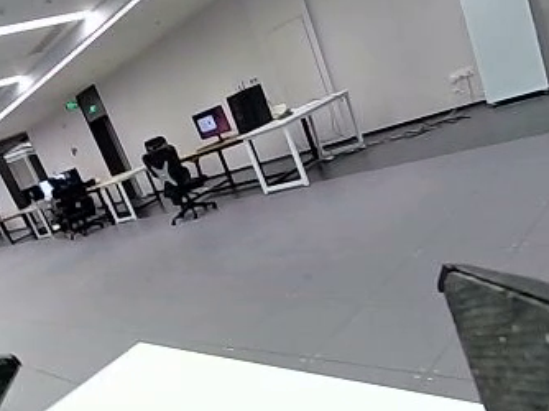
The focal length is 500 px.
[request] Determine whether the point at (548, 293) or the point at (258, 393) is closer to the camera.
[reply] the point at (548, 293)
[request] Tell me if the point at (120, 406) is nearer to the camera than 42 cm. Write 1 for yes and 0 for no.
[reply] 0
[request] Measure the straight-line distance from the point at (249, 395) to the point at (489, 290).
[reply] ~56.6 cm
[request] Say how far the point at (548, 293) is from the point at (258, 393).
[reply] ~57.3 cm
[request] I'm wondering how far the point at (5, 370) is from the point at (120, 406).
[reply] ~54.9 cm
